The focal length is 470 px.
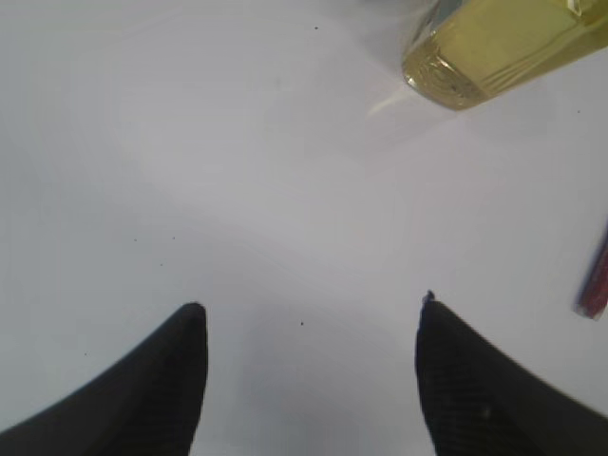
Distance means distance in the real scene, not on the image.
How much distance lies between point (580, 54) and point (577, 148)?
5.54 inches

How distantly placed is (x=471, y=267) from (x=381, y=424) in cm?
11.7

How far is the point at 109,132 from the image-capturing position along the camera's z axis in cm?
28.1

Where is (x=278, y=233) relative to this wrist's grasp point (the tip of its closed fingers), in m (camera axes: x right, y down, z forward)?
(-0.018, -0.019, 0.173)

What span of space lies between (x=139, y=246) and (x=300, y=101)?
0.441 ft

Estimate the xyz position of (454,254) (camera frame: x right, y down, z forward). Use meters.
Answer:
(0.100, 0.028, 0.311)

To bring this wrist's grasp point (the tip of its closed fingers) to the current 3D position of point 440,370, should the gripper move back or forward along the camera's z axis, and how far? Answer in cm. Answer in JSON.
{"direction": "back", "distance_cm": 1.9}

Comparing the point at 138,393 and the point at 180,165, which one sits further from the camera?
the point at 180,165

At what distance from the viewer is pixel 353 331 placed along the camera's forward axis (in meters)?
0.299

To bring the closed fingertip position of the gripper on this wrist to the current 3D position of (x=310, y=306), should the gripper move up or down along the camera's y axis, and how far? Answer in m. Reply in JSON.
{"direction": "down", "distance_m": 0.028}

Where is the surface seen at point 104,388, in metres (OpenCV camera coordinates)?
(-0.034, 0.030, 0.079)

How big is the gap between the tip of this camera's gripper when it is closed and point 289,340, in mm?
179

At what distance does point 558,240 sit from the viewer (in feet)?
1.058

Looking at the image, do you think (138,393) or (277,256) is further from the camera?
(277,256)

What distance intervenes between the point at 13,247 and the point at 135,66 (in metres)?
0.127

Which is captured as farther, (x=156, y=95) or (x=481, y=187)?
(x=481, y=187)

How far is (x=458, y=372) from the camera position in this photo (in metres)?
0.093

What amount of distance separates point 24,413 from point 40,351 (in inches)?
1.44

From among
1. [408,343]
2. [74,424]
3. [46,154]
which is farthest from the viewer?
[408,343]

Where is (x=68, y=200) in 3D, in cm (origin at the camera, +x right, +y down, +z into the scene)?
(-13.8, -0.7, 27.6)

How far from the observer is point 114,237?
279mm

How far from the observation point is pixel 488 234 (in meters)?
0.315

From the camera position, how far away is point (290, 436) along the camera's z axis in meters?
0.290

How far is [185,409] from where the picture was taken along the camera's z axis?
10.1cm

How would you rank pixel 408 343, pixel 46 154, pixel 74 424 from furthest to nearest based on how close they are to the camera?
pixel 408 343 → pixel 46 154 → pixel 74 424

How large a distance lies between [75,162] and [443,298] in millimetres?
244

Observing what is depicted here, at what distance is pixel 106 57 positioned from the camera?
28.2 cm
